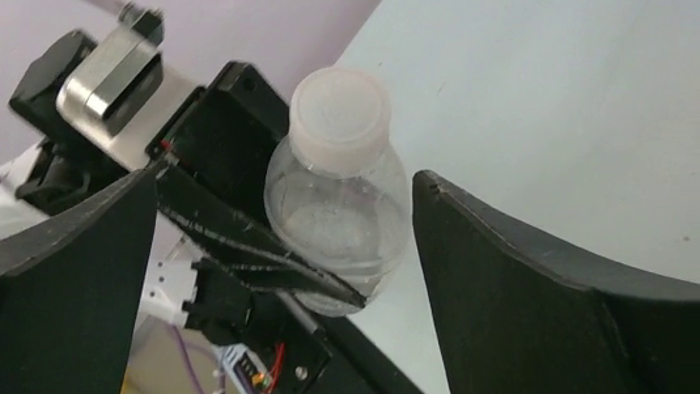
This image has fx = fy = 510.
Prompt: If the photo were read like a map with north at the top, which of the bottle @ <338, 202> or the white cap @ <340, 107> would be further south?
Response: the bottle

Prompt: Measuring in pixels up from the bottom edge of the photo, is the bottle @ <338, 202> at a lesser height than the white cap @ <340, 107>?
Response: yes

